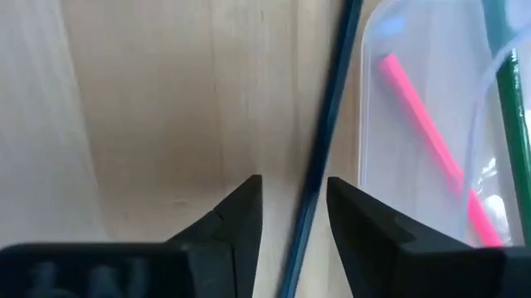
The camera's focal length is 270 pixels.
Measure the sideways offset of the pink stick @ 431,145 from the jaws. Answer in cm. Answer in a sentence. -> The sideways correction needed to align the end effector with the pink stick @ 431,145 is 7 cm to the right.
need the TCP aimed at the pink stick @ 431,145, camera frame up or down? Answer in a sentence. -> In image space, the end effector points at the pink stick @ 431,145 after moving up.
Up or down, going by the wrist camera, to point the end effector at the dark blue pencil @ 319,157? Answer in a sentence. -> In the wrist camera frame, the gripper points at the dark blue pencil @ 319,157 by going up.
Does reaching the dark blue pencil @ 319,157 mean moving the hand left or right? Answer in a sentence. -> To bring the tool in line with the dark blue pencil @ 319,157, nudge it right.
